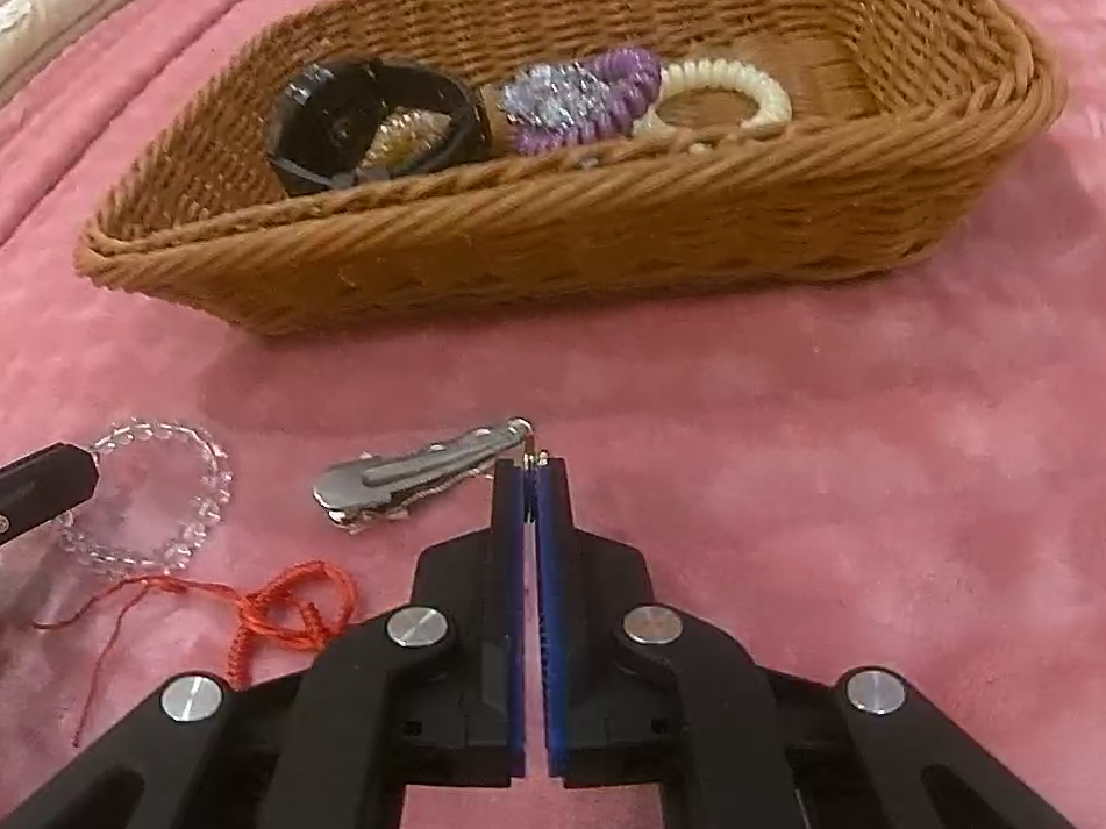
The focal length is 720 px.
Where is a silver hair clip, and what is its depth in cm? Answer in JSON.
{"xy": [366, 488], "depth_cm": 17.0}
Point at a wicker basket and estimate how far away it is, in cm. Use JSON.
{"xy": [915, 84], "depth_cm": 18.8}
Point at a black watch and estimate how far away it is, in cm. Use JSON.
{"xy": [328, 115], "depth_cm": 23.1}
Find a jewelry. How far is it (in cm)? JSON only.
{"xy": [715, 73], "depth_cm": 22.9}
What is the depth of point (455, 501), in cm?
16.9
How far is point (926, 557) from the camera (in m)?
0.122
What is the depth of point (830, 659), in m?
0.116
